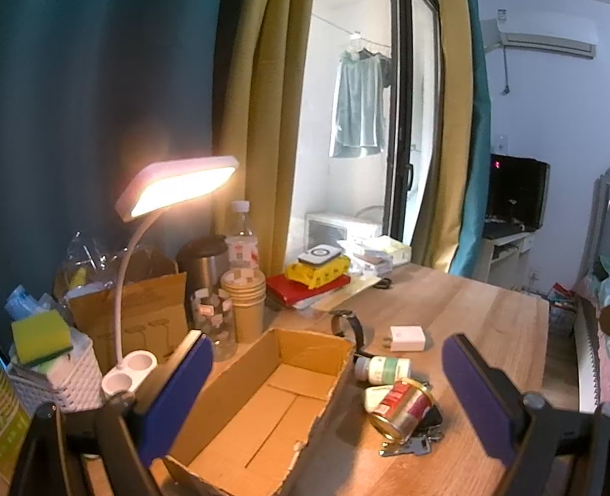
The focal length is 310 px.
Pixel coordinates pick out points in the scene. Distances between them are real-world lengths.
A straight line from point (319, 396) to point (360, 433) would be 8.0 cm long.
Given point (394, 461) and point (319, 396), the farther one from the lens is point (319, 396).
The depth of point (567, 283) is 160.4 cm.
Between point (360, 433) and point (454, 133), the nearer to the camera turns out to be point (360, 433).
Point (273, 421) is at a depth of 33.1 cm.
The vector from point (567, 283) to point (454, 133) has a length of 156.2 cm.
